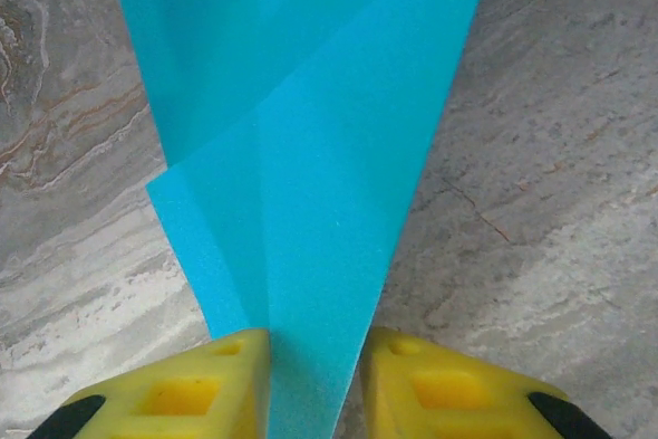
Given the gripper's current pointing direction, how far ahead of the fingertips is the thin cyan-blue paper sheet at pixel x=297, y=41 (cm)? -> About 3.4 cm, forward only.
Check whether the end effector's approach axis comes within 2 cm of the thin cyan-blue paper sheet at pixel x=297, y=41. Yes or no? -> no
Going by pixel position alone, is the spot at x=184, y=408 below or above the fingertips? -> In the photo, the spot at x=184, y=408 is below the fingertips.
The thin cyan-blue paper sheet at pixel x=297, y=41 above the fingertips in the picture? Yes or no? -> Yes.
